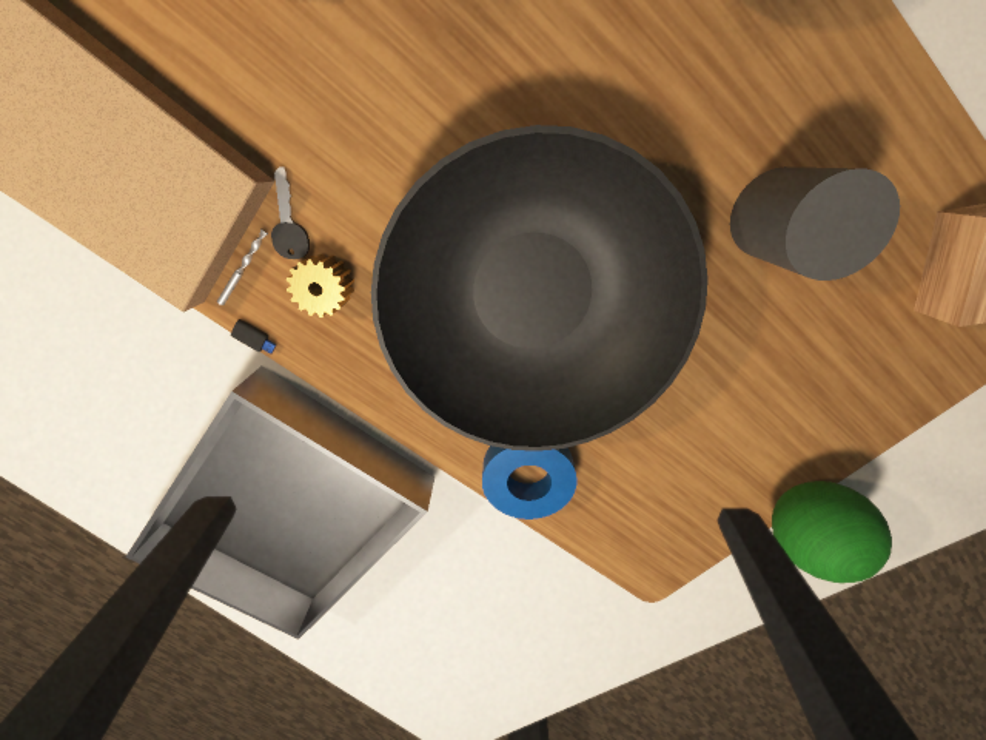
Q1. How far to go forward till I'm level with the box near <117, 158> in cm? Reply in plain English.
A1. The fingertips would draw even with the box near <117, 158> after a forward move of 19 cm.

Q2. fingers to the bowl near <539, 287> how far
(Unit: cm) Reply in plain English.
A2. Distance from the claw tips to the bowl is estimated at 20 cm.

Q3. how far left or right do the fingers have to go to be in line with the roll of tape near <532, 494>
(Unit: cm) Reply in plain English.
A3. Lining my fingers up with the roll of tape takes a sideways move of 3 cm right.

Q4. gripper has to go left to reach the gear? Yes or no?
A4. yes

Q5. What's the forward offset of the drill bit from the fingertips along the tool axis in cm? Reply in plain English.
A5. Only counting the approach direction, the drill bit is forward of the fingertip plane by 20 cm.

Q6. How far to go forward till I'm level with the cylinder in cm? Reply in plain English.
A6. The forward distance from the fingertips along the gripper's axis to the cylinder is 15 cm.

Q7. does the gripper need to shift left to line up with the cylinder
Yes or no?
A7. no

